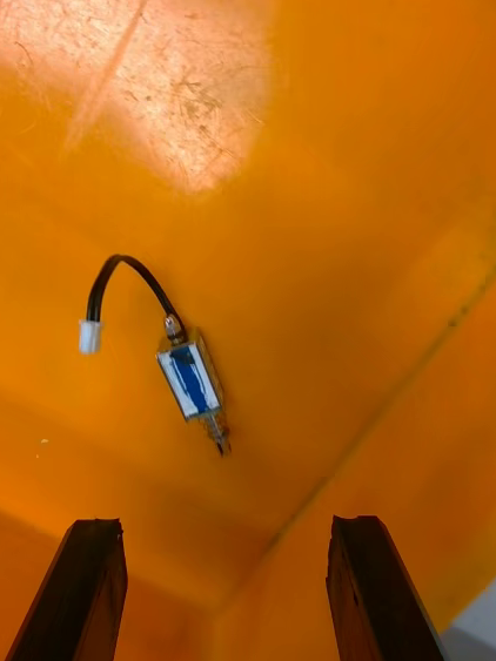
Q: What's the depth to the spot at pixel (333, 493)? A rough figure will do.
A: 19 cm.
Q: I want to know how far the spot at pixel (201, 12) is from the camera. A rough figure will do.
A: 14 cm.
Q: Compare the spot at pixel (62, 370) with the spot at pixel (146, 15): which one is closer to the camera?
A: The spot at pixel (146, 15).
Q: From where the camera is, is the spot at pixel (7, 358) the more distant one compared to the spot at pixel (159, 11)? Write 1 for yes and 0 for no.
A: 1
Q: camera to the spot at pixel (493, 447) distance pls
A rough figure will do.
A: 14 cm.
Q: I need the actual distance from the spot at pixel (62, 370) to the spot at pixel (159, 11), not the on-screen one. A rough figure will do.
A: 13 cm.
